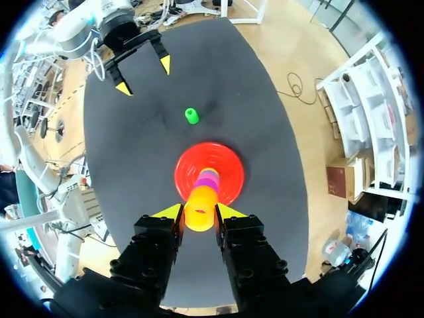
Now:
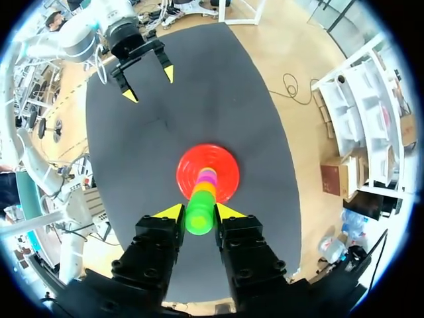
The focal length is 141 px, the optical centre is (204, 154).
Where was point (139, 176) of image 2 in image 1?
[136, 176]
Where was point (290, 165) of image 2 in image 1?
[298, 166]
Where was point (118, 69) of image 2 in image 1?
[112, 61]
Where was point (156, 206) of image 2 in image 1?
[154, 207]
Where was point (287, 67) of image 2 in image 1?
[291, 67]
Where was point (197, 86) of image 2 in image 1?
[198, 80]
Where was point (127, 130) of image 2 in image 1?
[124, 128]
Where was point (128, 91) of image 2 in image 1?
[122, 83]
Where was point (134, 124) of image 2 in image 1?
[132, 121]
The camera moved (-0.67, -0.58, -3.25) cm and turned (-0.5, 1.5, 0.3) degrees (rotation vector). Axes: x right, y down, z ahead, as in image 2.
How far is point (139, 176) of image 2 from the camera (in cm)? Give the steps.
Match in image 1: (136, 176)
Lens distortion: too large to triangulate
Depth ≈ 40.1 cm
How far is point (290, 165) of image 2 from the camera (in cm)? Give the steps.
Match in image 1: (298, 166)
Lens distortion: too large to triangulate
Depth ≈ 36.7 cm
